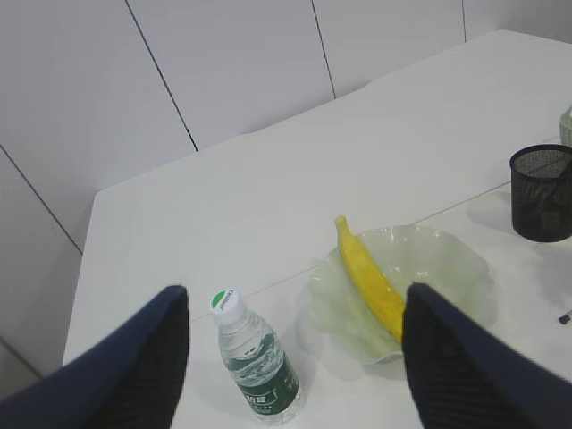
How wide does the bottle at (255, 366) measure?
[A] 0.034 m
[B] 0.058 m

[B]

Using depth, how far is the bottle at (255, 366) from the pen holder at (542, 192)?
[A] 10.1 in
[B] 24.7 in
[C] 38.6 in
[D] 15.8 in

[D]

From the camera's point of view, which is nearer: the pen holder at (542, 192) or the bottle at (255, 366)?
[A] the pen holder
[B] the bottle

[B]

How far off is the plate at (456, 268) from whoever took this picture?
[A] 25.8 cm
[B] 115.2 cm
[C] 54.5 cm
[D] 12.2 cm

[C]

